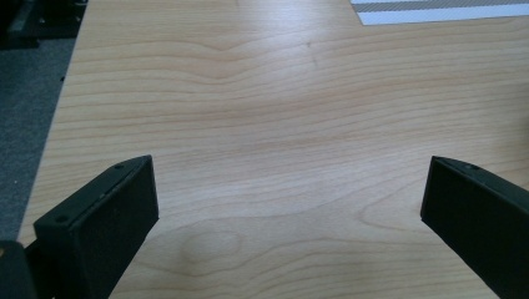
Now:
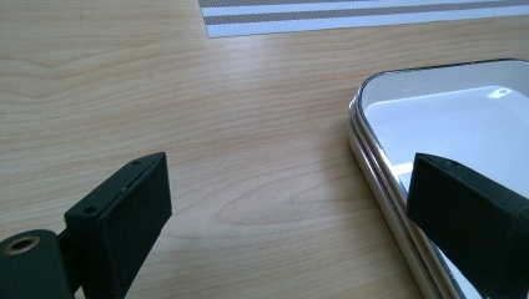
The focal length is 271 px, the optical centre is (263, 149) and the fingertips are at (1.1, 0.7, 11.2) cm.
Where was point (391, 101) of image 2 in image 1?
out of view
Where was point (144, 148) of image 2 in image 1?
[328, 134]
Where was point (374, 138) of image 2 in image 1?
out of view
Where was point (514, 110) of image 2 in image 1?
out of view
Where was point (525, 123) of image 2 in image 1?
out of view
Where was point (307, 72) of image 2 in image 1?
[474, 64]
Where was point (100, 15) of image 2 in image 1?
[254, 1]
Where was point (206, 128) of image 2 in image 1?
[384, 118]
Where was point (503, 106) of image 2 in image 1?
out of view
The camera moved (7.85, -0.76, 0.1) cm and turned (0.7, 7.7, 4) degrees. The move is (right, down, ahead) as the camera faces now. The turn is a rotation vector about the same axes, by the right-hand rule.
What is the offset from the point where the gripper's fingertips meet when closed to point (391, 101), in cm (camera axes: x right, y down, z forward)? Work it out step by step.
Same point in image 1: out of view, so can't triangulate
Depth ≈ 18.1 cm
Right of the camera = (x - centre x) × depth / focal length = (391 - 263) × 18.1 / 271 = 8.5 cm
Down from the camera = (y - centre y) × depth / focal length = (101 - 149) × 18.1 / 271 = -3.2 cm
From the fingertips = (right, down, depth) - fingertips = (8.5, -3.2, 18.1) - (1.1, 0.7, 11.2) = (7.4, -3.9, 6.9) cm
If I closed now, would that point be between the fingertips? no
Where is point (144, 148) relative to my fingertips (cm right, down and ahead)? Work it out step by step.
Same point in image 1: (328, 134)
Lens distortion: small
Corrected for the turn = (328, 134) rotated by (-0.7, -7.7, -4) degrees = (289, 134)
Shift in x = 289 - 144 = 145 px
Pixels from centre = 289 - 263 = 26 px
Depth = (focal length × move right - pixels from centre × move ahead) / shift = (271 × 7.85 - 26 × 0.1) / 145 = (2127.35 - 2.6) / 145 = 2124.75 / 145 = 14.7 cm
Right of the camera = (x - centre x) × depth / focal length = (144 - 263) × 14.7 / 271 = -6.5 cm
Down from the camera = (y - centre y) × depth / focal length = (148 - 149) × 14.7 / 271 = -0.1 cm
From the fingertips = (right, down, depth) - fingertips = (-6.5, -0.1, 14.7) - (1.1, 0.7, 11.2) = (-7.6, -0.8, 3.5) cm
If I closed now, would that point be between the fingertips? no
